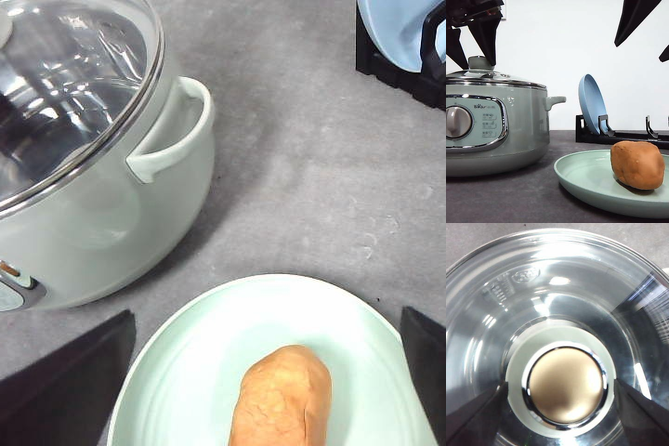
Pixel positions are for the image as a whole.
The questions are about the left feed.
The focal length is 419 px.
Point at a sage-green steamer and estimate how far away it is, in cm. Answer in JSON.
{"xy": [102, 205], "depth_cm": 25.3}
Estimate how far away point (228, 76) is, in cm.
45.7
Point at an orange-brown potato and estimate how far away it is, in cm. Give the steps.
Pixel: (280, 398)
Opposite edges: (239, 395), (331, 395)
Size in the image = 331 - 239 = 92 px
True size ≈ 5.4 cm
Distance from the camera = focal length × true size / size in the image = 419 × 5.4 / 92 = 24.6 cm
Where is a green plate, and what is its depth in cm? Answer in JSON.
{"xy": [192, 358], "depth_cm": 29.8}
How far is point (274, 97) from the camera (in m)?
0.429
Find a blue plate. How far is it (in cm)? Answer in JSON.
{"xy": [399, 33], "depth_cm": 36.9}
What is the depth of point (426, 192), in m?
0.344
